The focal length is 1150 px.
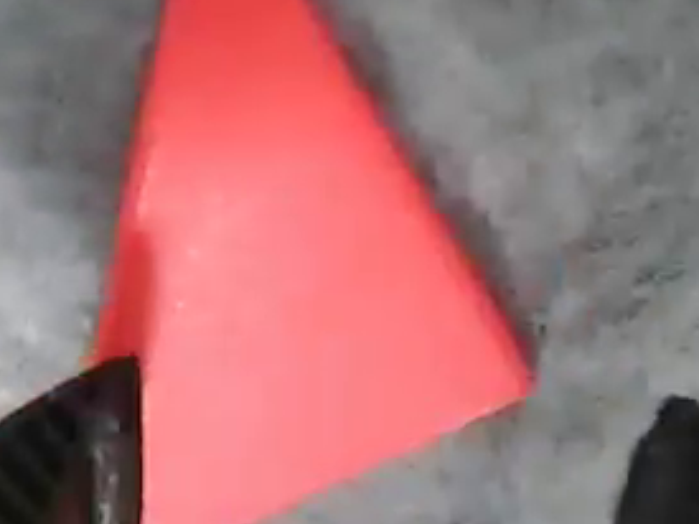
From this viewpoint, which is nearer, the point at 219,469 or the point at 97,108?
the point at 97,108

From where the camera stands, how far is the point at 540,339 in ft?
0.44

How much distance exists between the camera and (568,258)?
128 millimetres

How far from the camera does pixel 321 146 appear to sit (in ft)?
0.37

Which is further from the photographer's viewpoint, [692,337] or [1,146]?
[692,337]

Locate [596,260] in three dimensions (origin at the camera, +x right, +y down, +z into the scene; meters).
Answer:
(0.026, 0.000, 0.128)

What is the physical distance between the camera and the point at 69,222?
4.73 inches

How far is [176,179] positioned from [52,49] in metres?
0.02

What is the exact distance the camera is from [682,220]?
0.13 m

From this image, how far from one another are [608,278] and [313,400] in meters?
0.03

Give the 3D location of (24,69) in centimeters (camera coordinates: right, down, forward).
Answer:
(-3.2, -1.9, 11.0)

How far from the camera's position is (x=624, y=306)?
5.19 inches

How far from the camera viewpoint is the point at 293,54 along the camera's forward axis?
10.8cm

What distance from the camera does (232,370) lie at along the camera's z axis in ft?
0.42

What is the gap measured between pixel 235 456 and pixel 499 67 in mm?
53

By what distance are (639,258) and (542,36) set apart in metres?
0.03
